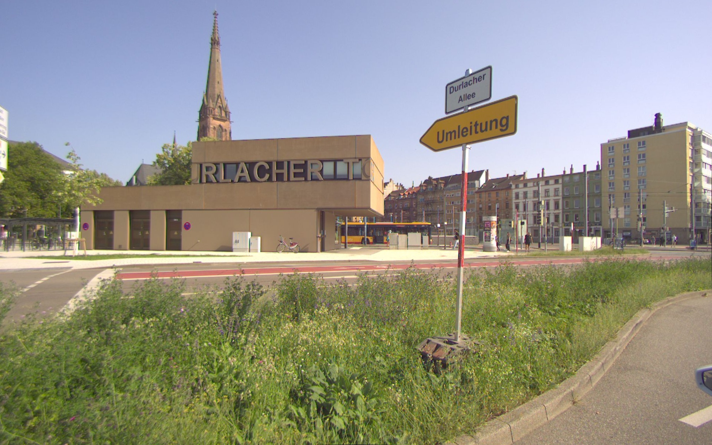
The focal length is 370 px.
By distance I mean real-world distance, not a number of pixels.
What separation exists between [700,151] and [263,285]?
339 ft

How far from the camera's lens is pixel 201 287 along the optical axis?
8.85m

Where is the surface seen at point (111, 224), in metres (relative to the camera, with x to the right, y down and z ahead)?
(-18.15, -0.09, 26.84)

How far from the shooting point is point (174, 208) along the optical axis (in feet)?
86.1

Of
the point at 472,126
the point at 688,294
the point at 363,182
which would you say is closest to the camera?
the point at 472,126

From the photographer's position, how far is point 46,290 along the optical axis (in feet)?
25.9

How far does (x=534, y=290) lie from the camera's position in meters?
7.76

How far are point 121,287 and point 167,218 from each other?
19.9 metres

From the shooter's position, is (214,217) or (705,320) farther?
(214,217)

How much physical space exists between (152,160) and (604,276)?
82910 mm

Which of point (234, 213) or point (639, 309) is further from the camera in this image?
point (234, 213)

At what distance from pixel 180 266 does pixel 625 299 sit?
44.2ft

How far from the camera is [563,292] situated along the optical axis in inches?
298

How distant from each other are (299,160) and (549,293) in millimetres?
19819

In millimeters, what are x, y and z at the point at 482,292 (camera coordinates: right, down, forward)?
(2335, 1211, 6877)

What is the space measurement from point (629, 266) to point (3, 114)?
22110 mm

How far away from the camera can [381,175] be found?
32.2m

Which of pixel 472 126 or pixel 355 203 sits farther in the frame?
pixel 355 203

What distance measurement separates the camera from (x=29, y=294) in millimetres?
7469

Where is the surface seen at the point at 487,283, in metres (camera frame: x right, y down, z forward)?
(2.56, 1.11, 7.25)

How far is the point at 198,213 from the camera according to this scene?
84.8ft

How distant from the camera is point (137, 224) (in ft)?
88.3

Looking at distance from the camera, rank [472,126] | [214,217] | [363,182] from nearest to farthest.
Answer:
[472,126] → [363,182] → [214,217]
